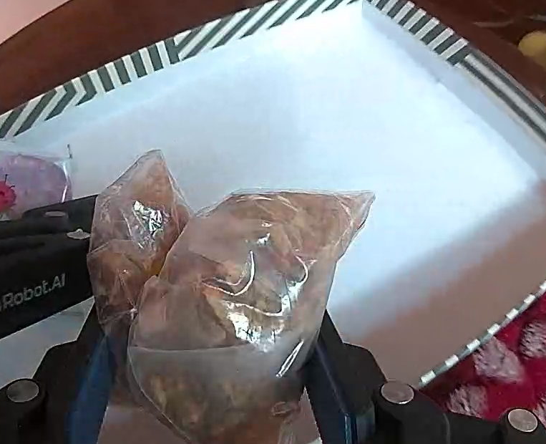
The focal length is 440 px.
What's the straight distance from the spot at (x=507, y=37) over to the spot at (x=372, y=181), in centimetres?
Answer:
40.9 cm
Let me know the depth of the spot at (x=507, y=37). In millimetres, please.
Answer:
467 mm
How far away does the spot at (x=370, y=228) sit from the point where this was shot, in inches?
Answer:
8.1 in
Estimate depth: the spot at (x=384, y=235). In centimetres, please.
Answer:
20.3 cm
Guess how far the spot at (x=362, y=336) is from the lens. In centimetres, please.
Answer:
17.8 cm
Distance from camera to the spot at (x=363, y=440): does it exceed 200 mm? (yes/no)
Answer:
No
